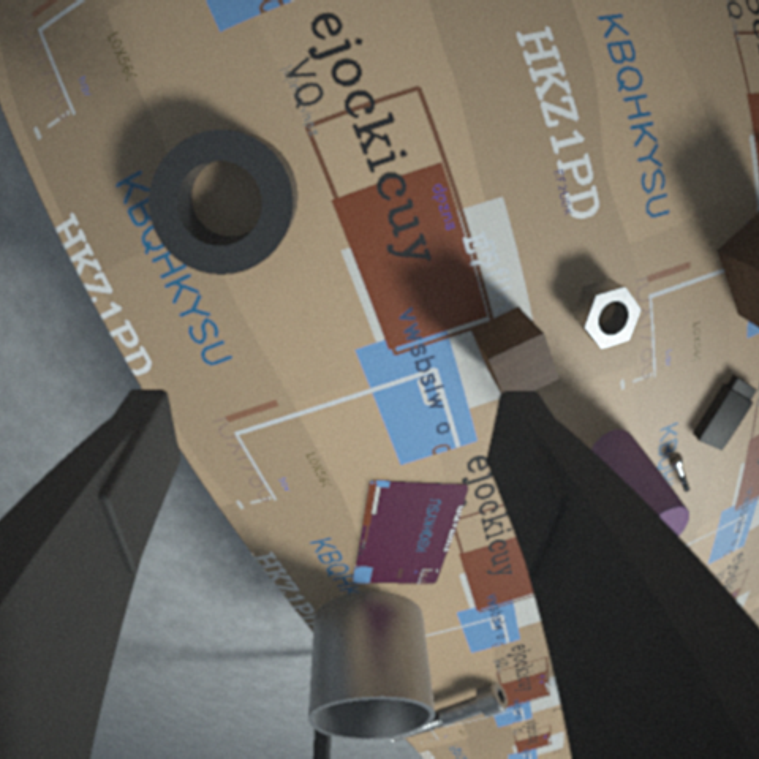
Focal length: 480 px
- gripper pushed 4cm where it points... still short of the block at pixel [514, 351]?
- Yes
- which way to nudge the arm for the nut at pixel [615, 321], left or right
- Right
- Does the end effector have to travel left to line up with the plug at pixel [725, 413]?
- No
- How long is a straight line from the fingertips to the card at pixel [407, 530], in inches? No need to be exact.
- Approximately 7in
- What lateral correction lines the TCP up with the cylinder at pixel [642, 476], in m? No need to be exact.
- Right: 0.15m
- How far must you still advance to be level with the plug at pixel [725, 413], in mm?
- Approximately 99mm
